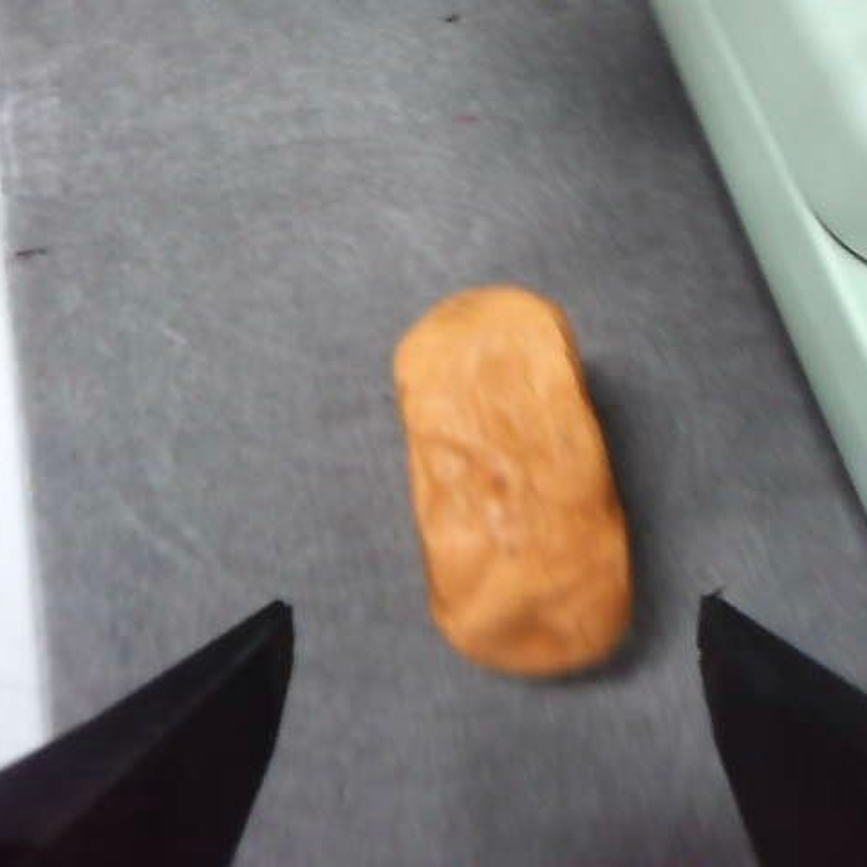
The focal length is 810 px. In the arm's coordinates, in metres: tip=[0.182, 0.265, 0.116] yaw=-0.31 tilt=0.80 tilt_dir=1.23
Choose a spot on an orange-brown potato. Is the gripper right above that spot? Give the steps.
Orange-brown potato: at (513, 492)
Spot straight below the gripper: (481, 698)
Gap right in the picture ≈ 0.006 m
Gap up in the picture ≈ 0.039 m
Picture right, in the arm's axes = (cos(yaw), sin(yaw)) = (cos(-0.31), sin(-0.31)) = (0.952, -0.305)
Picture up, in the arm's axes = (-sin(yaw), cos(yaw)) = (0.305, 0.952)
Move = gap right · picture right + gap up · picture up = 0.006 · (0.952, -0.305) + 0.039 · (0.305, 0.952) = (0.018, 0.035) m
New position = tip + move = (0.182, 0.265) + (0.018, 0.035) = (0.200, 0.300) m
Distance to move = √(0.018² + 0.035²) = 0.039 m
Lined up (within 0.02 m)? 0.039 ≥ 0.02, so no
